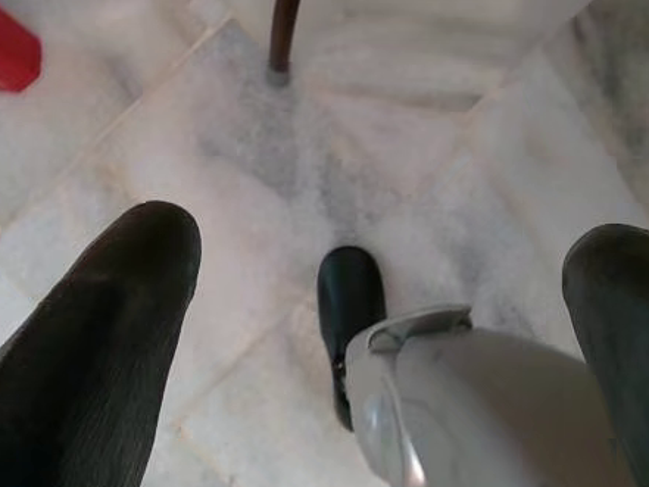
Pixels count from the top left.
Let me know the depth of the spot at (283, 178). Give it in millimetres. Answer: 649 mm
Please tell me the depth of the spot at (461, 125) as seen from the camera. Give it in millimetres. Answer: 651 mm
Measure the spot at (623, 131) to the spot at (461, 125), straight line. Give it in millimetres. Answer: 185 mm
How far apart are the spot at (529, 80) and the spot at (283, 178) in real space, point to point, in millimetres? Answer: 294 mm
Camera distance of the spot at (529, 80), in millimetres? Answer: 651 mm
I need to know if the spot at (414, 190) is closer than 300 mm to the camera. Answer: no
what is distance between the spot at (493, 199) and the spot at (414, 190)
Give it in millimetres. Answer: 89 mm
